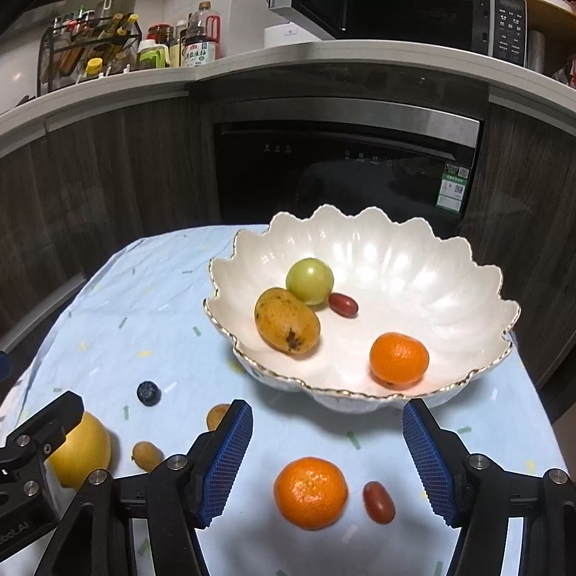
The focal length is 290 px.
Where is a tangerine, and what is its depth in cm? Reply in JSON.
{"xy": [398, 357], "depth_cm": 21.2}
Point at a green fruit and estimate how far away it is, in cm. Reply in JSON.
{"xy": [309, 280], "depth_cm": 27.5}
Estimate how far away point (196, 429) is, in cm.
20.1
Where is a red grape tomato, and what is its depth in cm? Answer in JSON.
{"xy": [377, 501], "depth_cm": 15.8}
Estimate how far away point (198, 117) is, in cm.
53.2
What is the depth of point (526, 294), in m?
0.464
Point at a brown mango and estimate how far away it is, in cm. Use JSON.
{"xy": [286, 327], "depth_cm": 23.2}
